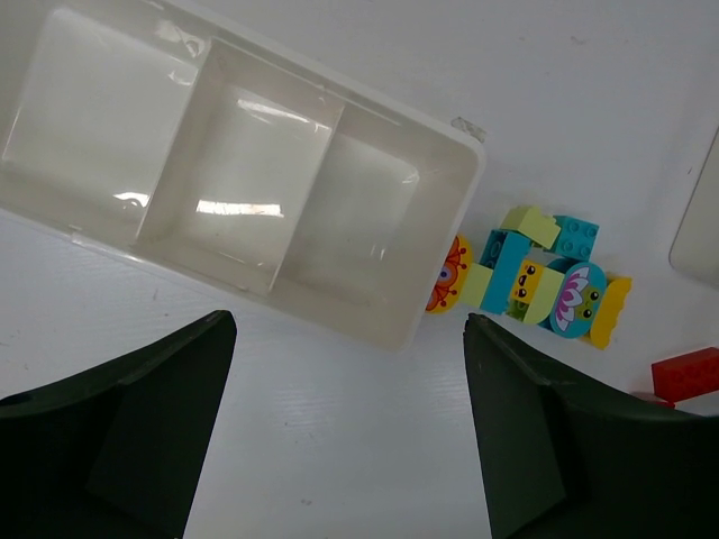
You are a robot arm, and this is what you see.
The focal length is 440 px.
If you stood in front of the camera looking at it, would the red lego at (685, 376) be on your right? Answer: no
Would the NumPy slice img[:, img.shape[1] // 2:] include the part of the wider container at (243, 212)? Answer: no
Suppose the right side of the image were blacked out. Would the part of the wider container at (243, 212) be hidden? Answer: no
